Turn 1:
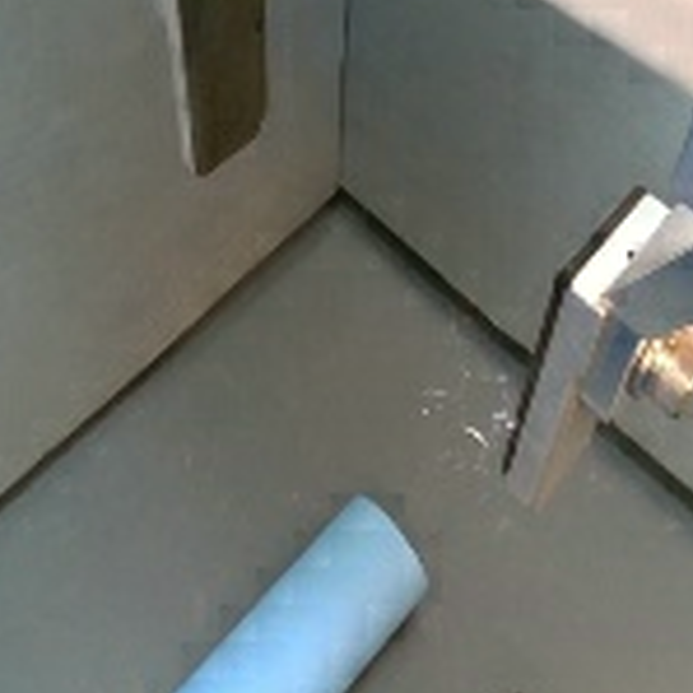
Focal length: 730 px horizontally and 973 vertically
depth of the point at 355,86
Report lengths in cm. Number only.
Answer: 41.0
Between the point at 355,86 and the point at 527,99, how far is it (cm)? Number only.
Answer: 9.6
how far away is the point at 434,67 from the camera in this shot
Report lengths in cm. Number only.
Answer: 38.8
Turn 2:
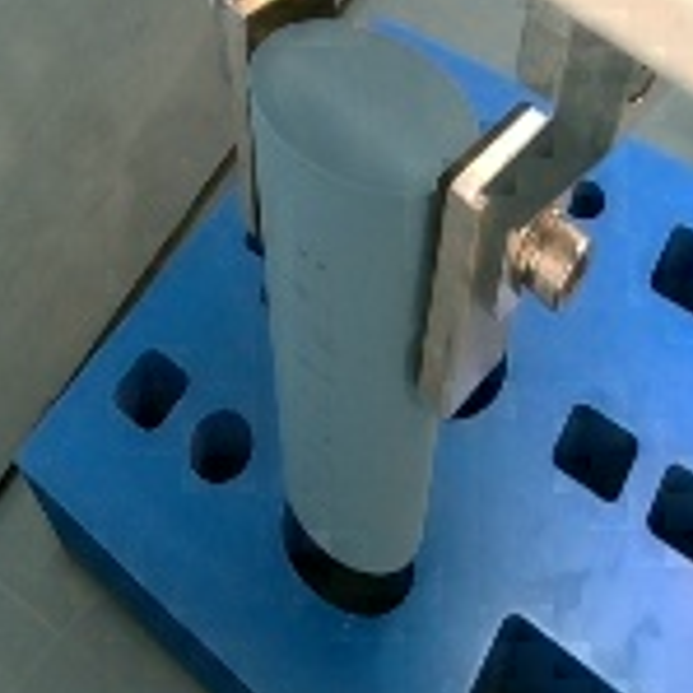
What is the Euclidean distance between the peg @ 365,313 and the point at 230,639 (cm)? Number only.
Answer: 11.8
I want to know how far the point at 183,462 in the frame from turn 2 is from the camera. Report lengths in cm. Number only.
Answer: 24.3
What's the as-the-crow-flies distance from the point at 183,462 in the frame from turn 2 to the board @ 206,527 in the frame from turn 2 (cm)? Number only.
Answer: 2.1
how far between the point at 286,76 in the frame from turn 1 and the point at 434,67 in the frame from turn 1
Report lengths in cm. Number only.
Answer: 7.8
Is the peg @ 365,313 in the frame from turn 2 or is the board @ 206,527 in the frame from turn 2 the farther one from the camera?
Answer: board
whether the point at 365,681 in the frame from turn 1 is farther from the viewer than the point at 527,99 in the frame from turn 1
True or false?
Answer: False.
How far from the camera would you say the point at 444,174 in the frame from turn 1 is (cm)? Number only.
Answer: 38.3
